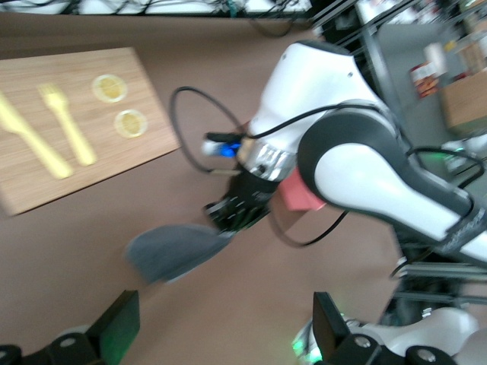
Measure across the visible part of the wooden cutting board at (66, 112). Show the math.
True span ≈ 24.6 cm
Endpoints: (44, 56), (94, 182)
Apparent span = √((94 − 44)² + (182 − 56)²) = 136 px
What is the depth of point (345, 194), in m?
0.351
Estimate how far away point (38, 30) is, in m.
0.548
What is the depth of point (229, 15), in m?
0.933
